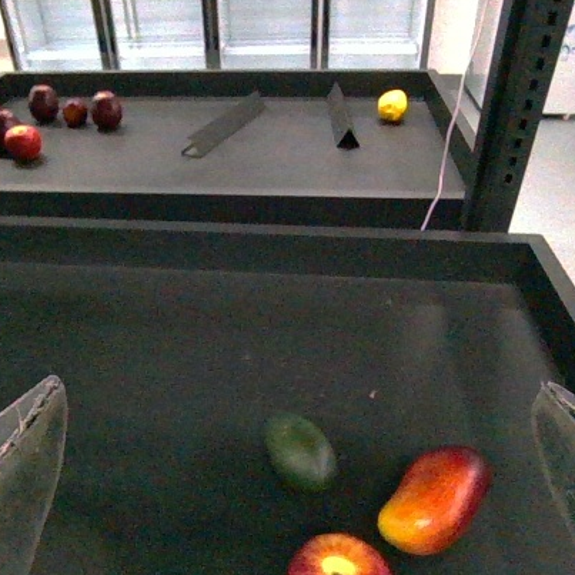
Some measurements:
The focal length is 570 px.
Operator: Relative move from jaws to the apple at x=336, y=572?
Robot: 2.0 inches right, 12.7 inches down and 6.7 inches forward from the fingertips.
